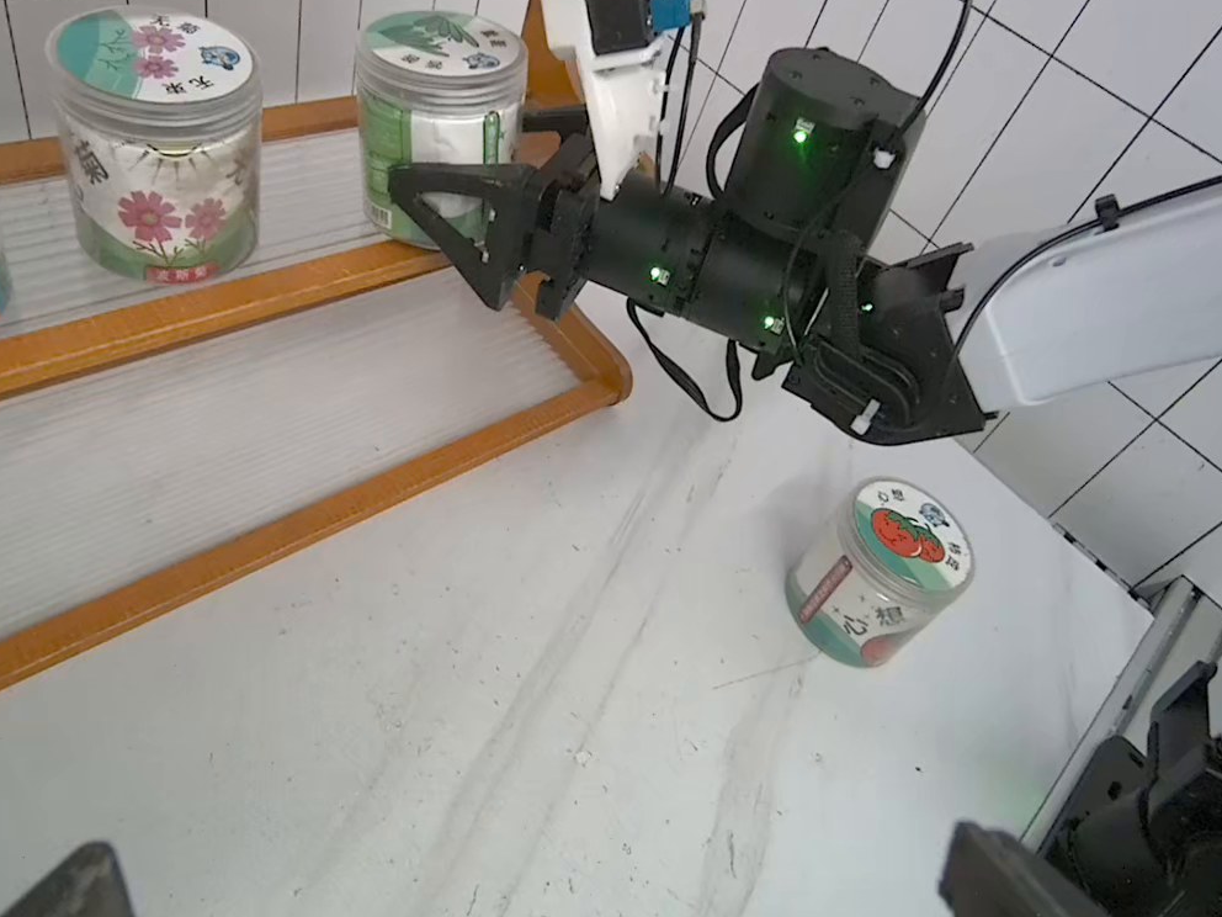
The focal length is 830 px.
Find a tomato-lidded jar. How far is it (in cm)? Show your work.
Location: (885, 571)
Endpoints: (817, 649), (941, 501)
Apparent size = √((941 − 817)² + (649 − 501)²) = 193 px
True size ≈ 11.6 cm
Distance = focal length × true size ÷ apparent size = 830 × 11.6 ÷ 193 = 49.9 cm
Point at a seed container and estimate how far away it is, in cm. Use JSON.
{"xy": [441, 127], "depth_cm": 37.0}
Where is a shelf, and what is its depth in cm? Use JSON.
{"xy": [62, 361], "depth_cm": 33.2}
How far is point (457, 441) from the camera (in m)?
0.543
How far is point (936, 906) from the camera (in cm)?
44.9
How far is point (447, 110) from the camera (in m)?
0.370
